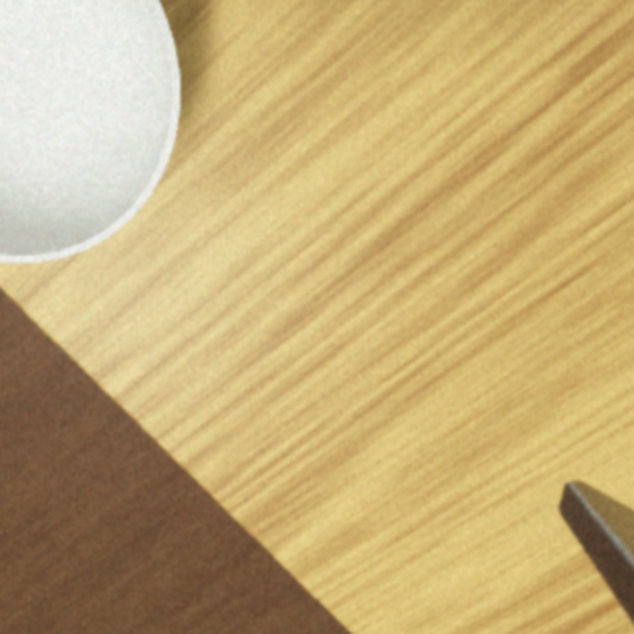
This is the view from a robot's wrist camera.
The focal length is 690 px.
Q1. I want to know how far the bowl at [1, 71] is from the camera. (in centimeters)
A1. It's roughly 32.0 cm from the lens.

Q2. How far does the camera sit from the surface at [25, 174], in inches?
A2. Maybe 13.1 in.

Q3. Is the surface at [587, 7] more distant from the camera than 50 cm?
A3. No

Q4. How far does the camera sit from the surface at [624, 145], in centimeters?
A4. Looks like 37.1 cm.

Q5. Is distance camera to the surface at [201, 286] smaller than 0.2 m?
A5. No

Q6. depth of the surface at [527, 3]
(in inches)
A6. About 13.5 in.

